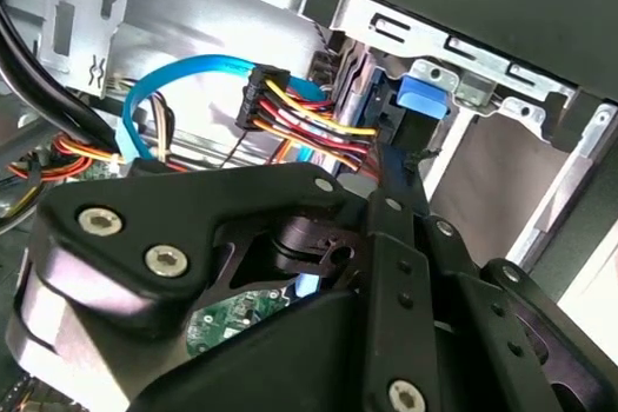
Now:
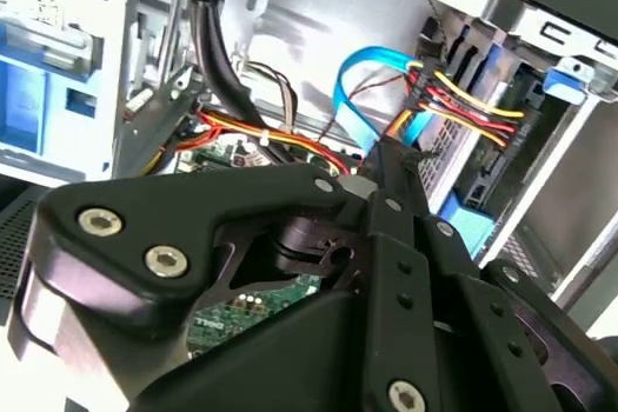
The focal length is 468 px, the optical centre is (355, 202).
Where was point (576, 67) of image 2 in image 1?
[434, 73]
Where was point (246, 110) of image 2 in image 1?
[95, 132]
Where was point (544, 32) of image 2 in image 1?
[375, 27]
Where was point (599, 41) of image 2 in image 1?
[449, 38]
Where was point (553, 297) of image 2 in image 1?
hidden
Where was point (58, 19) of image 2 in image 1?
out of view
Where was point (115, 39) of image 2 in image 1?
out of view
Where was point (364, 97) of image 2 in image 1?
hidden
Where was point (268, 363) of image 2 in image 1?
on the gripper
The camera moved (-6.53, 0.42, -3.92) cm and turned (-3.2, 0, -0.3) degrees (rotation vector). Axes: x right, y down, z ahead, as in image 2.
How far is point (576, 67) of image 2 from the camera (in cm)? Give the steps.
Match in image 1: (434, 73)
Lens distortion: small
Corrected for the turn = (434, 73) rotated by (3.2, 0, 0.3) degrees = (436, 45)
Shift in x = 436 - 576 = -140 px
Pixels from centre = 436 - 355 = 81 px
Depth = (focal length × move right - pixels from centre × move ahead) / shift = (468 × (-6.53) - 81 × (-3.92)) / (-140) = (-3056.04 - (-317.52)) / (-140) = -2738.52 / (-140) = 19.6 cm
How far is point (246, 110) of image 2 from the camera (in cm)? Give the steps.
Match in image 1: (95, 132)
Lens distortion: small
Corrected for the turn = (95, 132) rotated by (3.2, 0, 0.3) degrees = (93, 104)
Shift in x = 93 - 246 = -153 px
Pixels from centre = 93 - 355 = -262 px
Depth = (focal length × move right - pixels from centre × move ahead) / shift = (468 × (-6.53) - (-262) × (-3.92)) / (-153) = (-3056.04 - 1027.04) / (-153) = -4083.08 / (-153) = 26.7 cm
